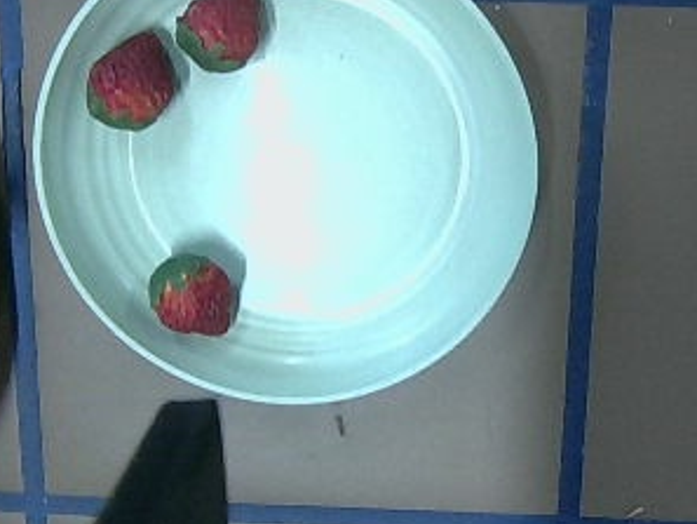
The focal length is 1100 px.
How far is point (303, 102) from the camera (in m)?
0.442
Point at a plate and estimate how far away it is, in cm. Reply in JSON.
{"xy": [355, 172], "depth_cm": 44.8}
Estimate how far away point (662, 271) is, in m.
0.460
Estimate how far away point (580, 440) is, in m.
0.478
